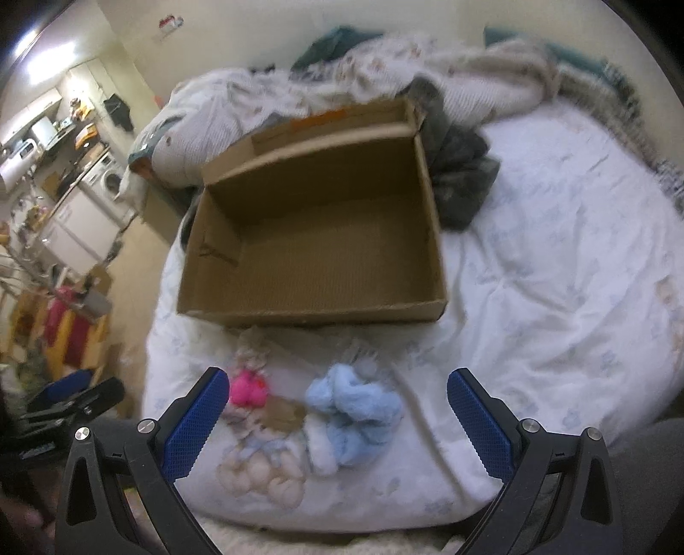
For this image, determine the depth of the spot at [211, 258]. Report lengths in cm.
32.7 cm from the camera.
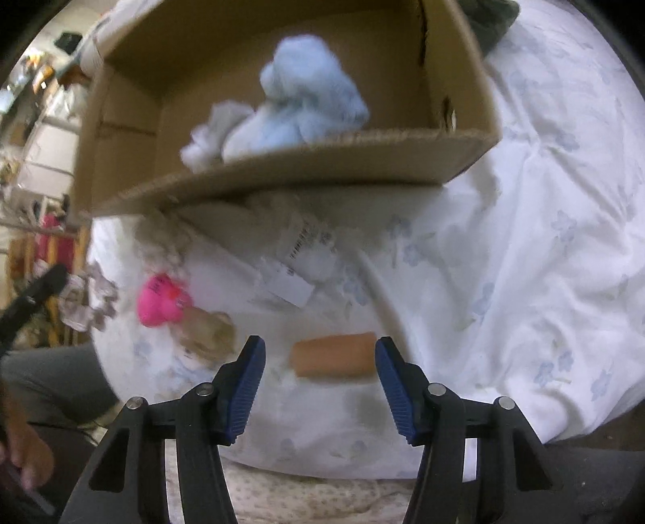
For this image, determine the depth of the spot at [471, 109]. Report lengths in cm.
5.5 cm from the camera.
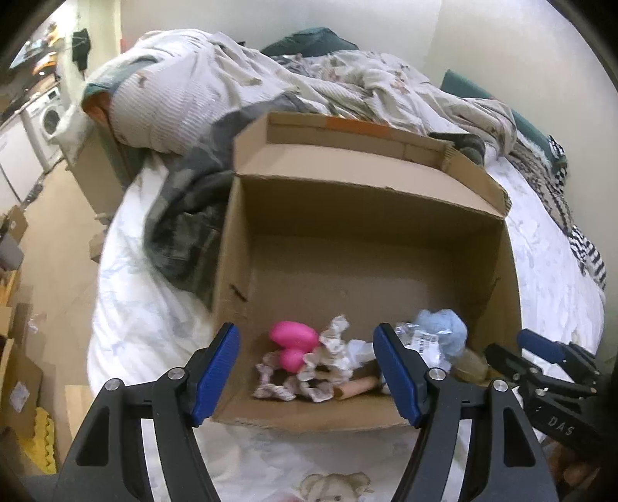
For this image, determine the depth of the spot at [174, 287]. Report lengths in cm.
25.7 cm from the camera.
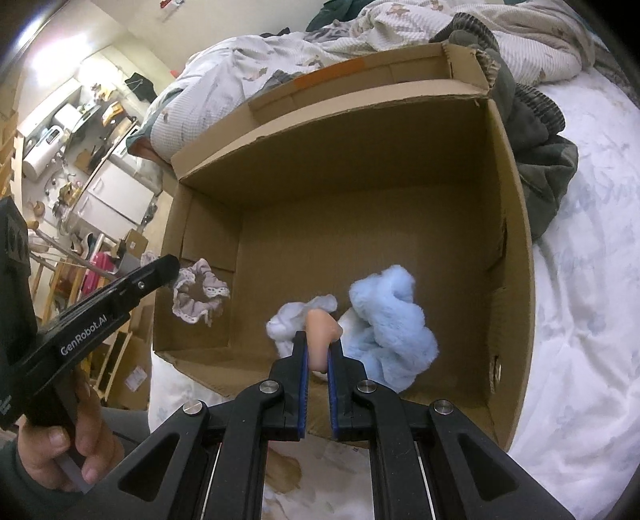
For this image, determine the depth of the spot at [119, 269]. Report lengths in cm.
135.3 cm from the camera.
